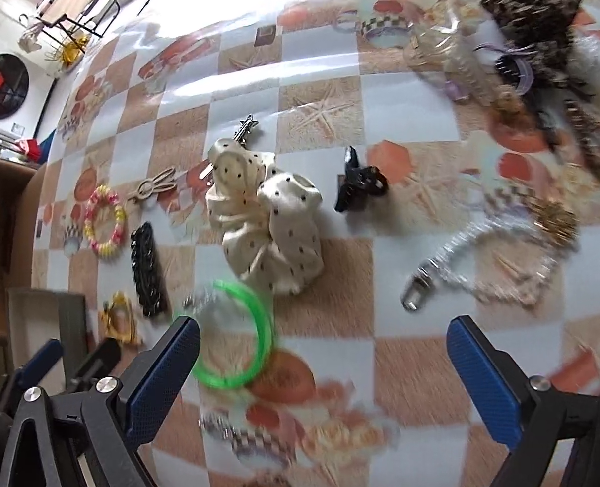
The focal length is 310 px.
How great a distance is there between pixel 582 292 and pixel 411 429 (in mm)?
152

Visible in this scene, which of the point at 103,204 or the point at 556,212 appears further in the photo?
the point at 103,204

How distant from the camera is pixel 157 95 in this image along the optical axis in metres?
0.273

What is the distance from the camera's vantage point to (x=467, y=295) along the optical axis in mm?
168

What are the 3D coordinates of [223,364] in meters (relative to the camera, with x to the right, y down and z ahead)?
(-0.058, 0.089, 0.210)

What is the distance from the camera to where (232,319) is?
0.696 ft

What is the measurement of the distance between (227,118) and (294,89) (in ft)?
0.201

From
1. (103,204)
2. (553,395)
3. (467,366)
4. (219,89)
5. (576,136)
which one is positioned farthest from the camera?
(103,204)

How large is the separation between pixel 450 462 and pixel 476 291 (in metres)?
0.124

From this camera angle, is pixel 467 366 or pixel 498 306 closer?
pixel 467 366

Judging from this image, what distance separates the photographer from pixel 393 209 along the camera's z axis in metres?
0.189

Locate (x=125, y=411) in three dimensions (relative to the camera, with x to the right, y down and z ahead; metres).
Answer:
(-0.051, 0.048, 0.067)

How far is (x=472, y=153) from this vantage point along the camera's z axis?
177 millimetres

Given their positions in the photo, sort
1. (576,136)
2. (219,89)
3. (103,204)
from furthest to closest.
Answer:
(103,204)
(219,89)
(576,136)

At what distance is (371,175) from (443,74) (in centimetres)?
11.1

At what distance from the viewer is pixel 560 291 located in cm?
14.7

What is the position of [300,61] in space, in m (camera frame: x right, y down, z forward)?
(-0.002, -0.154, 0.226)

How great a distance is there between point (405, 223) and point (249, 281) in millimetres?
106

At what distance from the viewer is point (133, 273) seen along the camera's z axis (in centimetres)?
24.8

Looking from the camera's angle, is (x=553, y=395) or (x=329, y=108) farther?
(x=329, y=108)

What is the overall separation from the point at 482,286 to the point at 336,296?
9.5 centimetres

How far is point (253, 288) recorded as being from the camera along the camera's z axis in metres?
0.208

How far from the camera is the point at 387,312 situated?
182 mm
